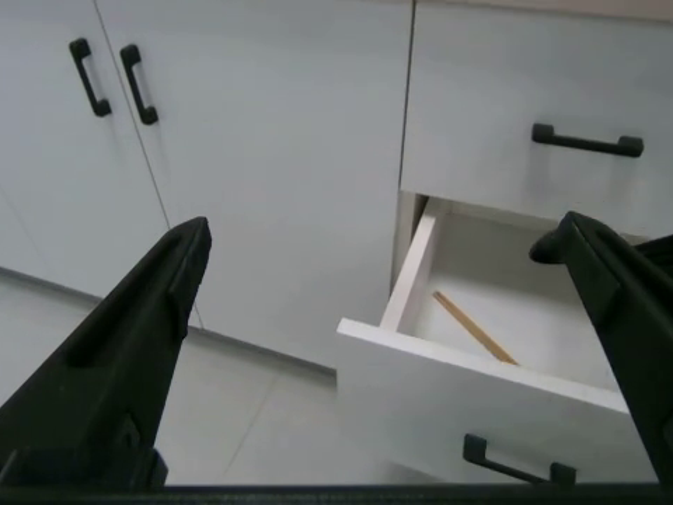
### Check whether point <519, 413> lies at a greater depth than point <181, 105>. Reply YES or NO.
NO.

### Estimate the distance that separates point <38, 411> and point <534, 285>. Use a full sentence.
A string stretched from point <38, 411> to point <534, 285> would measure 68.8 cm.

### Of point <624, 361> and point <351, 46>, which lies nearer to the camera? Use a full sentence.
In the depth comparison of point <624, 361> and point <351, 46>, the closer one is point <624, 361>.

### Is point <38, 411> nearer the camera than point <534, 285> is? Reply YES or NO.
YES.

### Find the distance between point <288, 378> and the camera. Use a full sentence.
The z-distance from the camera to point <288, 378> is 93.9 cm.

